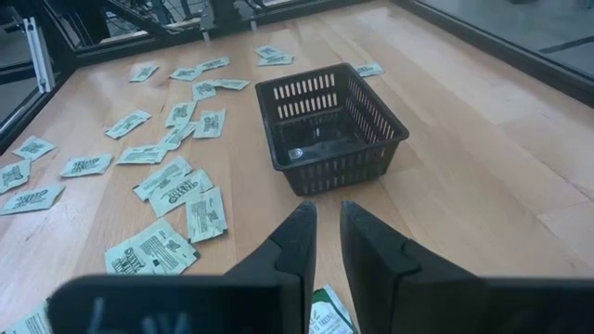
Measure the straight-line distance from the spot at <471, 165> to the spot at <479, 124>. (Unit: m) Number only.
0.067
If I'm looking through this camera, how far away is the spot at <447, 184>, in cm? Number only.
27.0
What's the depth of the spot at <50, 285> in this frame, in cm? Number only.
25.2
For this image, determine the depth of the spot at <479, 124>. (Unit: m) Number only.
0.321
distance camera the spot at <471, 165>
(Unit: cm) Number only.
28.2
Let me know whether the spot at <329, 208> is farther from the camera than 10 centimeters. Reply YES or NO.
YES
